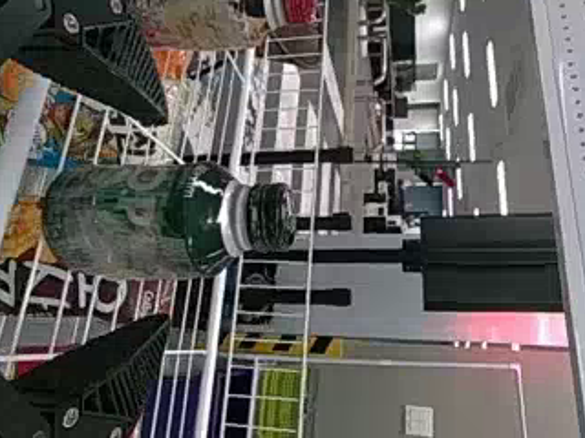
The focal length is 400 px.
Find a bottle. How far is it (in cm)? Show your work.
Location: (145, 221)
Opposite edges: (167, 166), (170, 277)
Span in the image = √((170 - 167)² + (277 - 166)²) = 111 px
True span ≈ 5.9 cm
Depth = focal length × true span / span in the image = 400 × 5.9 / 111 = 21.3 cm
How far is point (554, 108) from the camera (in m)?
0.414
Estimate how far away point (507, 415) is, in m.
1.769
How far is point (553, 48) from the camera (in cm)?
43.6
